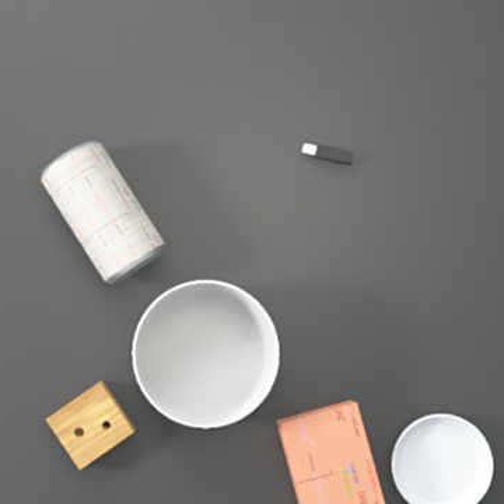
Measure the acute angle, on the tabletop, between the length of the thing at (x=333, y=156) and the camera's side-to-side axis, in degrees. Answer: 12 deg.
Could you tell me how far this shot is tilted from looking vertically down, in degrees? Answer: 6 deg.
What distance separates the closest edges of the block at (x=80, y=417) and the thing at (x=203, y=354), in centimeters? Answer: 3.3 cm.
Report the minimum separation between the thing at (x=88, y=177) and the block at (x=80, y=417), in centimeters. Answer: 9.2 cm.
